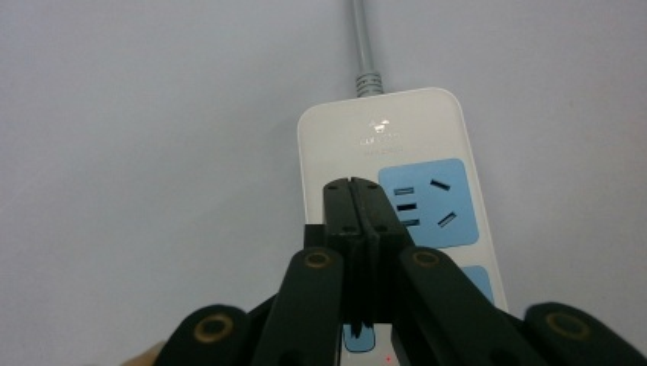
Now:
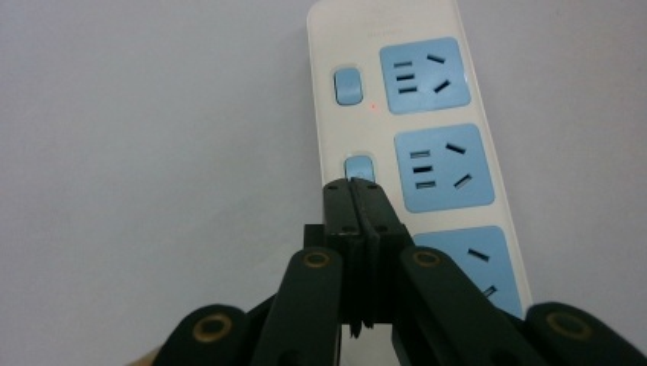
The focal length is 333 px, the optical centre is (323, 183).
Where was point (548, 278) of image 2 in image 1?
out of view
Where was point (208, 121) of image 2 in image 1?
[195, 224]
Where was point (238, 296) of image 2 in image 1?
out of view
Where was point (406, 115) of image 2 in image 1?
hidden
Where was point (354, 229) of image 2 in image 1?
on the gripper
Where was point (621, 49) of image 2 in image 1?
[641, 148]
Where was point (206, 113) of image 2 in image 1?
[193, 215]
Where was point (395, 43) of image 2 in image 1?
[395, 163]
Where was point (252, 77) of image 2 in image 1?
[241, 173]
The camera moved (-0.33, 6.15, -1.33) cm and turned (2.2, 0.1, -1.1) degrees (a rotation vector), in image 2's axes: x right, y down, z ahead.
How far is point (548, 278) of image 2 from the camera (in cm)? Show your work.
In image 1: out of view, so can't triangulate
Estimated depth ≈ 14.6 cm
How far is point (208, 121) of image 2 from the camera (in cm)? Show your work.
In image 1: (195, 224)
Lens distortion: small
With the camera's turn undone = (195, 224) rotated by (-2.2, -0.1, 1.1) degrees = (193, 235)
Parallax in y = 235 - 121 = 114 px
Pixels from centre = 235 - 183 = 52 px
Depth = (focal length · move down - pixels from centre · move ahead) / parallax = (333 · 6.15 - 52 · (-1.33)) / 114 = (2047.95 - (-69.16)) / 114 = 2117.11 / 114 = 18.6 cm
